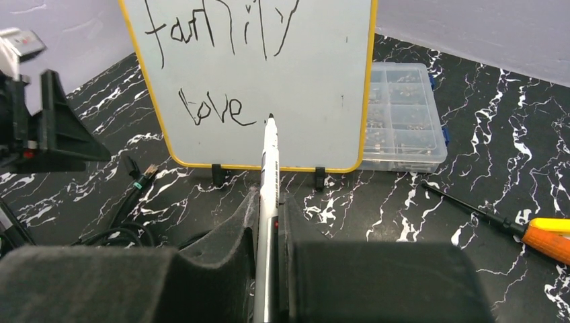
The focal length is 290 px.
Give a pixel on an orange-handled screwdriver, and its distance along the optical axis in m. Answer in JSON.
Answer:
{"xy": [538, 235], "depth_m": 0.326}

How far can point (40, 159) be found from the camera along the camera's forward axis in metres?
0.36

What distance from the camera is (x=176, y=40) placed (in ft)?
1.10

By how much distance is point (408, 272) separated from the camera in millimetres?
32

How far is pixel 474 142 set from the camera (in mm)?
436

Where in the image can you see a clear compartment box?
(402, 121)

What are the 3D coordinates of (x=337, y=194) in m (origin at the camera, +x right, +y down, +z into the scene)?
(0.072, 0.041, 0.409)

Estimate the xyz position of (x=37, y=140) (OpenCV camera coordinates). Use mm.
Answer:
(-276, -27, 320)

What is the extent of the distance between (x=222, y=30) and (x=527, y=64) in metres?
0.53

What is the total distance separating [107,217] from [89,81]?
1.239 feet

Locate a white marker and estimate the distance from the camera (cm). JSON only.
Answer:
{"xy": [271, 161], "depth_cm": 16.0}

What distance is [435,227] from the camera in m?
0.37

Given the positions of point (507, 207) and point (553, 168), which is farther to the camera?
point (553, 168)

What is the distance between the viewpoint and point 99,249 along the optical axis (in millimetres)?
34

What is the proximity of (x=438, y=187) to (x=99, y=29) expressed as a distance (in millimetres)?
758

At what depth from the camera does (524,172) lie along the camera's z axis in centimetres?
39.8

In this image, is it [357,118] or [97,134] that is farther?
[97,134]

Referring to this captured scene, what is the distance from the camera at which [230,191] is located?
1.409 ft

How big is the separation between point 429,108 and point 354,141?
14.2cm

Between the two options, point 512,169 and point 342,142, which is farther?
point 512,169
